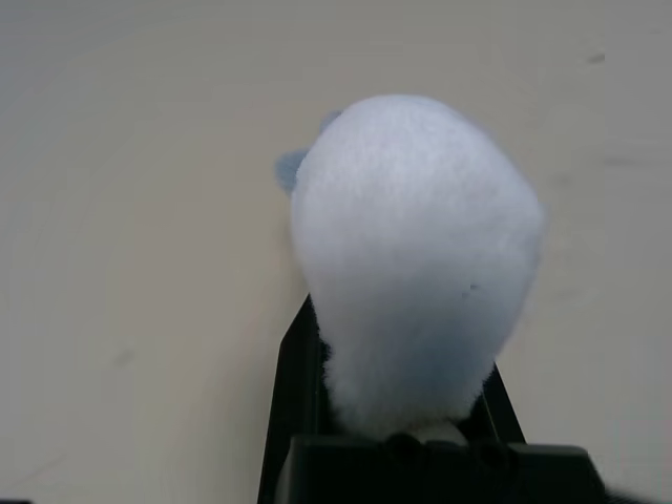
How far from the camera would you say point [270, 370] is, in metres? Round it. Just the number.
0.17

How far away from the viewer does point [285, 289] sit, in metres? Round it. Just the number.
0.19

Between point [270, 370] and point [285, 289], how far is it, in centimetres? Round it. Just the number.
4

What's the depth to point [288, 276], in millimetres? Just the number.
189

